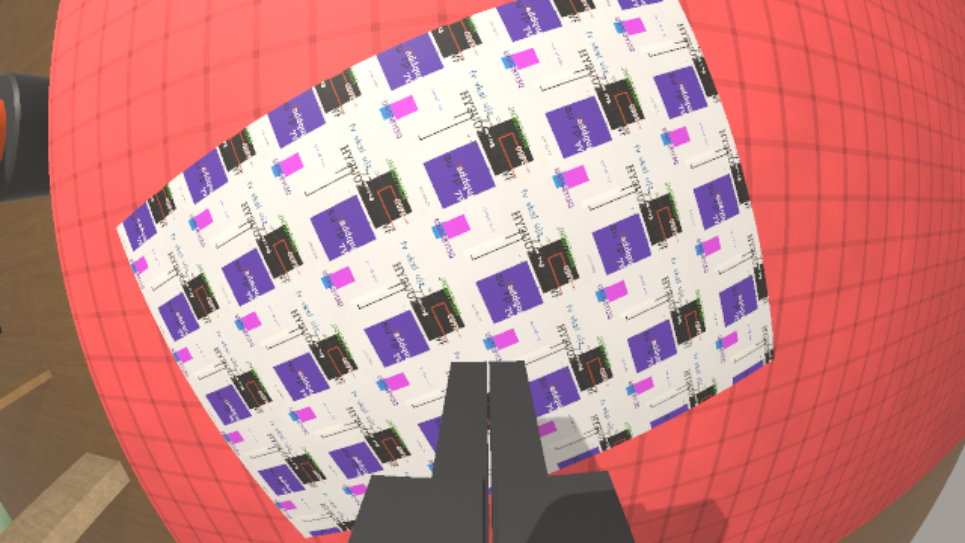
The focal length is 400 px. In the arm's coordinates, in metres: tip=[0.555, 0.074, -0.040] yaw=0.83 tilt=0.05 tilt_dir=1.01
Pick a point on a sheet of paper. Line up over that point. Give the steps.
Sheet of paper: pixel (462, 248)
Spot straight below the gripper: (481, 333)
Gap right in the picture ≈ -0.008 m
Gap up in the picture ≈ 0.036 m
Picture right, in the arm's axes = (cos(yaw), sin(yaw)) = (cos(0.83), sin(0.83)) = (0.675, 0.738)
Picture up, in the arm's axes = (-sin(yaw), cos(yaw)) = (-0.738, 0.675)
Move = gap right × picture right + gap up × picture up = -0.008 × (0.675, 0.738) + 0.036 × (-0.738, 0.675) = (-0.032, 0.018) m
New position = tip + move = (0.555, 0.074) + (-0.032, 0.018) = (0.523, 0.092) m
Length of the move = √((-0.032)² + 0.018²) = 0.037 m
Lined up to begin with (within 0.02 m)? 0.037 ≥ 0.02, so no
